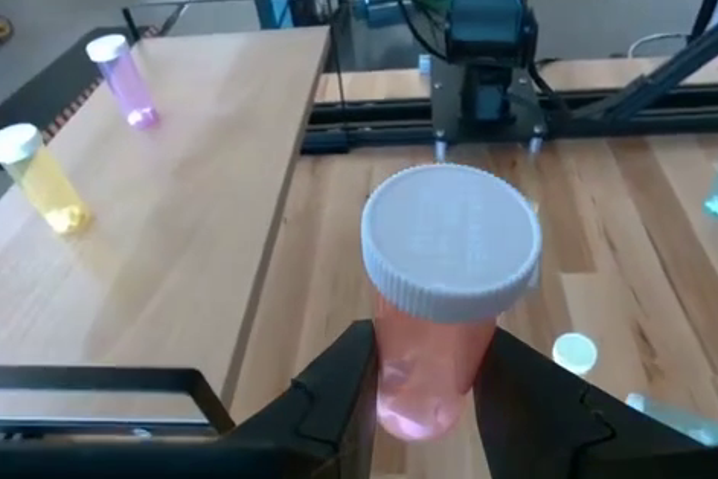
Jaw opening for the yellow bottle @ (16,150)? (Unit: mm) around 24 millimeters
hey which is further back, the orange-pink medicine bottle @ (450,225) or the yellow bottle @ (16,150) the yellow bottle
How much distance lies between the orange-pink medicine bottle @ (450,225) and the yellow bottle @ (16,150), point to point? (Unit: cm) around 28.8 centimeters
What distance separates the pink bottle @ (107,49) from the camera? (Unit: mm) around 342 millimeters
